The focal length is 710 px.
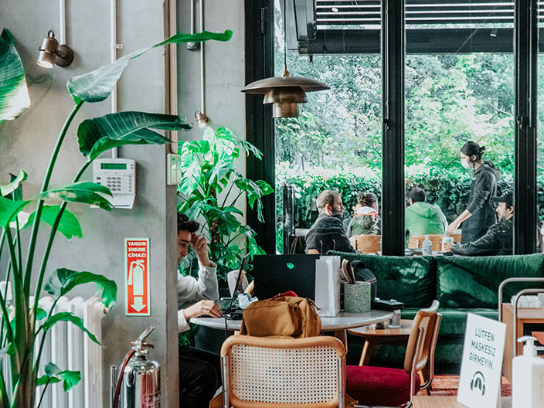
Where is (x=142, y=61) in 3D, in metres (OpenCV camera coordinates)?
(-0.52, -0.58, 2.88)

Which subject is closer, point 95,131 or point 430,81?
point 95,131

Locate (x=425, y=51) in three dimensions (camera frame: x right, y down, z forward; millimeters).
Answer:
(1362, -1356, 6353)

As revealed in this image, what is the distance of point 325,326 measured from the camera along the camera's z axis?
3.46 meters

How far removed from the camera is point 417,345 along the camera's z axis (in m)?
3.49

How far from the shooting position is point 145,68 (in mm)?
2877

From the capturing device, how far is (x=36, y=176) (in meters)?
2.92

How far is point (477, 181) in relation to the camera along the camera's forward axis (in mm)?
6345

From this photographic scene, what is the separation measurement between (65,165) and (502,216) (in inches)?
178

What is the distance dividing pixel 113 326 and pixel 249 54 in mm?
3873

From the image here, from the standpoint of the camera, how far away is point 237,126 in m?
6.12

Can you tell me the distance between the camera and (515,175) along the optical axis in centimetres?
633

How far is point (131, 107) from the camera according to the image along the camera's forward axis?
2904 millimetres

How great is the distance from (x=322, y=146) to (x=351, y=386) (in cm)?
320

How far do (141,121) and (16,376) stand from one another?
883mm

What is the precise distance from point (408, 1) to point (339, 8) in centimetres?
61

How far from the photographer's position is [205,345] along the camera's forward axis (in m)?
4.31

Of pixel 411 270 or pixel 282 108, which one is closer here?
pixel 282 108

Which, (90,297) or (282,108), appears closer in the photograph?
(90,297)

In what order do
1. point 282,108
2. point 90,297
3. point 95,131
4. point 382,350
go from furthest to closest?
point 382,350, point 282,108, point 90,297, point 95,131

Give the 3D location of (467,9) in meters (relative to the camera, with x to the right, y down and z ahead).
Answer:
(1.72, -1.72, 6.33)

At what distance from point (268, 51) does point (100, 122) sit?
425 cm

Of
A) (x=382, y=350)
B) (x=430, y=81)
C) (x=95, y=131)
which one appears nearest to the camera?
(x=95, y=131)
